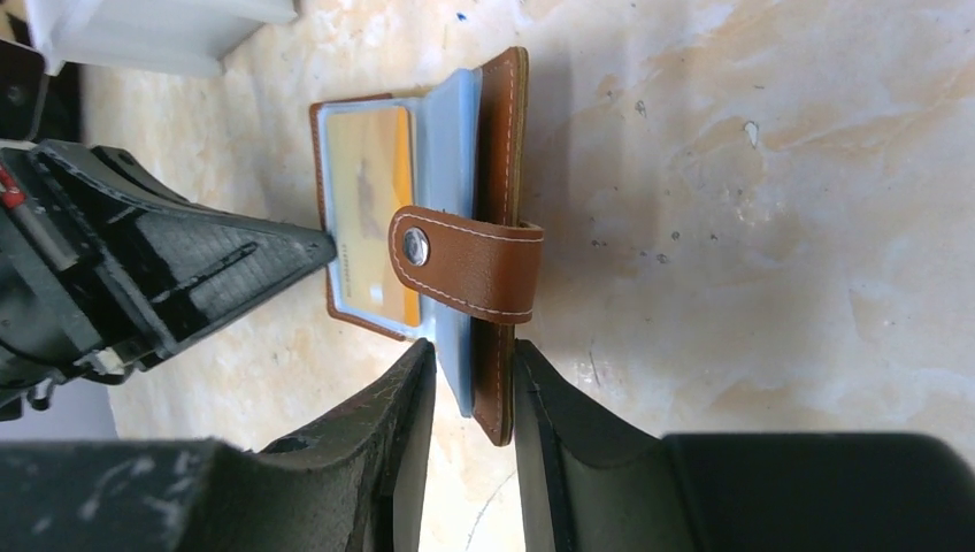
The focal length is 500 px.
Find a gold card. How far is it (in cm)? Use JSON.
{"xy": [370, 135], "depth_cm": 19.6}
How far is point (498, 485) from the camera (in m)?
0.20
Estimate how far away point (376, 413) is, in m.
0.09
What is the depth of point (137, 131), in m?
0.41
